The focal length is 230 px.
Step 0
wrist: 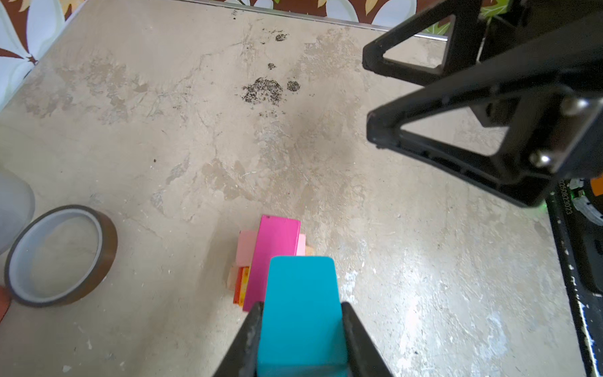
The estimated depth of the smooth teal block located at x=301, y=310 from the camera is 84 mm.
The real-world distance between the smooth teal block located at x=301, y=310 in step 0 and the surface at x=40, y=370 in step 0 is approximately 282 mm.
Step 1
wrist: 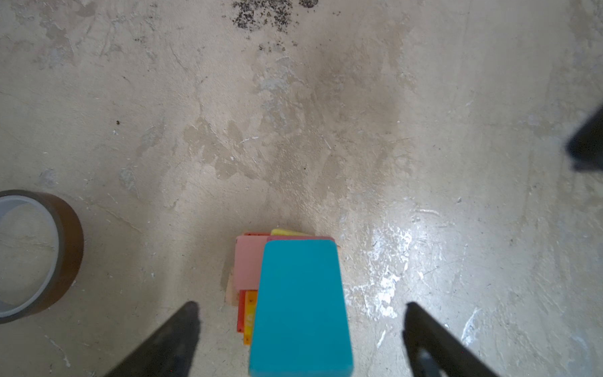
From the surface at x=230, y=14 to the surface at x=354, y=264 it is 239 mm.
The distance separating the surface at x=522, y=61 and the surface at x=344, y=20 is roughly 164 mm.
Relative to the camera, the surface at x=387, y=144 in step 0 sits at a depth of 110 mm.
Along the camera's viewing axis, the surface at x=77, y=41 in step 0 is 347 mm out.
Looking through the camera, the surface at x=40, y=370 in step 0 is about 201 mm away.
